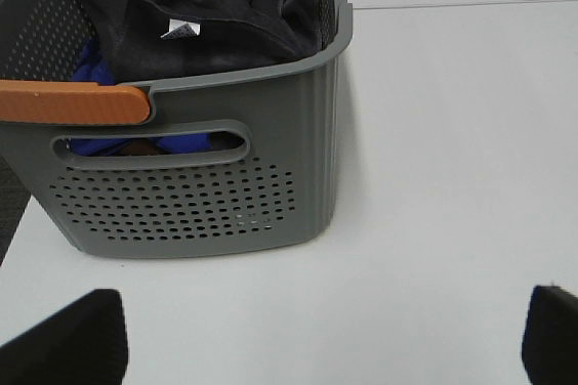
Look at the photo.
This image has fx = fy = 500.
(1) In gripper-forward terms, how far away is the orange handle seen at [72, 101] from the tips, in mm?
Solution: 178 mm
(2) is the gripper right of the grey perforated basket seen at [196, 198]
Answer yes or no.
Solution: yes
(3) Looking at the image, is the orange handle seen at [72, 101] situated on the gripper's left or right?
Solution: left
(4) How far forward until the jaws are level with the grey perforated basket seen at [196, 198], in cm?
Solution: 23.7 cm
